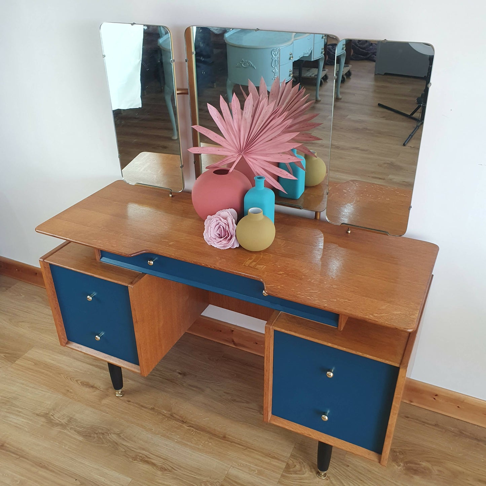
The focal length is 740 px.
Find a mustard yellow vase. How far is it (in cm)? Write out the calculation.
Position in the image: (255, 231)
Endpoints: (255, 207), (255, 251)
Size in pixels = 251 - 207 = 44 px
Real size ≈ 12.9 cm
Depth = focal length × real size / size in pixels = 740 × 12.9 / 44 = 217.0 cm
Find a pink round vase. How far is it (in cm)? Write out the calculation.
Position in the image: (219, 192)
Endpoints: (192, 200), (250, 183)
Size in pixels = √((250 - 192)² + (200 - 183)²) = 60 px
Real size ≈ 18.6 cm
Depth = focal length × real size / size in pixels = 740 × 18.6 / 60 = 229.4 cm
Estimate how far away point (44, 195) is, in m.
3.12
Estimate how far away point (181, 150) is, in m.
2.59
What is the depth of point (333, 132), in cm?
228.5
